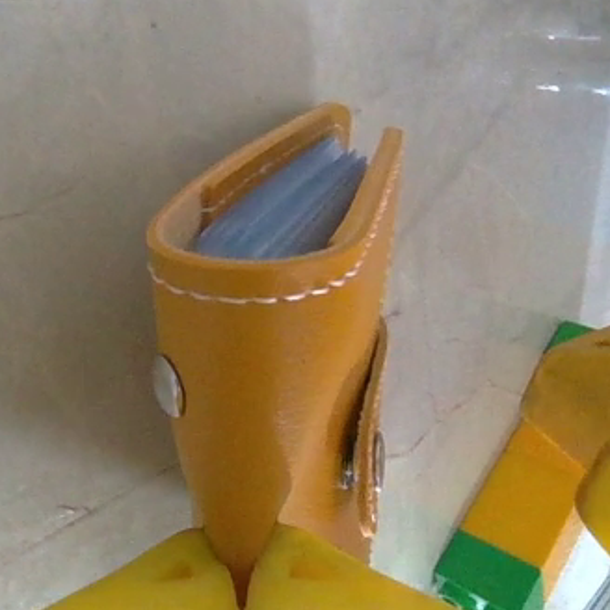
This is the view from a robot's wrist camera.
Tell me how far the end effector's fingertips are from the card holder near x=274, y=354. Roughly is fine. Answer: 4 cm.
